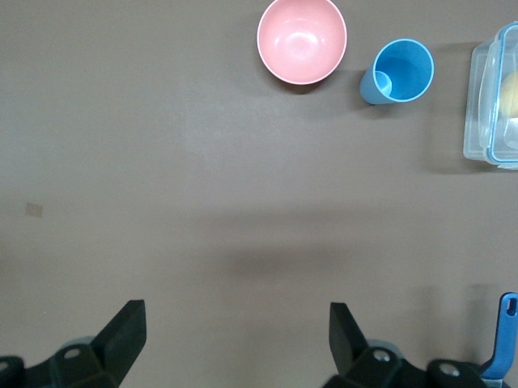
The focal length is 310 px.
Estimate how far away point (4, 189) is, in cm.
55.3
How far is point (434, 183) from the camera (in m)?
0.547
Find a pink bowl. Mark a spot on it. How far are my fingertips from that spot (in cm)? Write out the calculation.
Where the fingertips would meet: pixel (240, 309), depth ~ 16.4 cm
Pink bowl: pixel (301, 32), depth ~ 50.4 cm
Ahead = object depth - fingertip depth = 50.4 - 16.4 = 34.0 cm
Right of the fingertips ~ 7.6 cm
Down from the fingertips ~ -32.3 cm
Total distance = sqrt(ahead**2 + right**2 + down**2) = sqrt(34.0**2 + 7.6**2 + (-32.3)**2) = 47.5 cm
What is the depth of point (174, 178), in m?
0.549
